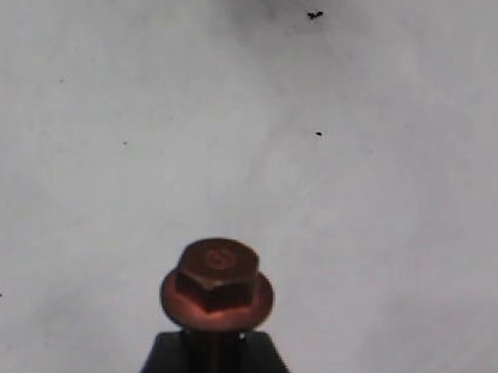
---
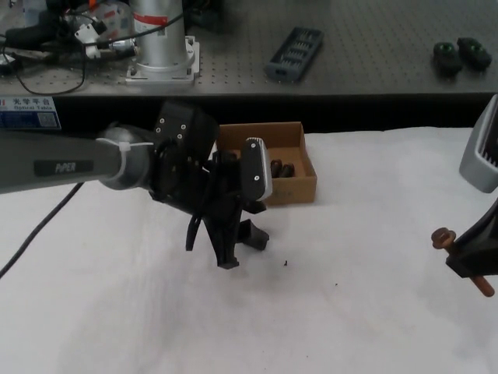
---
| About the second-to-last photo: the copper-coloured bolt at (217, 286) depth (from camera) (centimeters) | 9.2 |
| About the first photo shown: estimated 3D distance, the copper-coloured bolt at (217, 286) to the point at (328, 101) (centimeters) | 28.5 |
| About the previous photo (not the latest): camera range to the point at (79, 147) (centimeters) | 33.8 |
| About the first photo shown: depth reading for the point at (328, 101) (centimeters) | 36.4 |
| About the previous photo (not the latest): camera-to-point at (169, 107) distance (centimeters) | 35.0 |
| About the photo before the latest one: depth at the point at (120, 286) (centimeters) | 32.8 |
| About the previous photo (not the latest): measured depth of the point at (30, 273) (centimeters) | 32.3 |
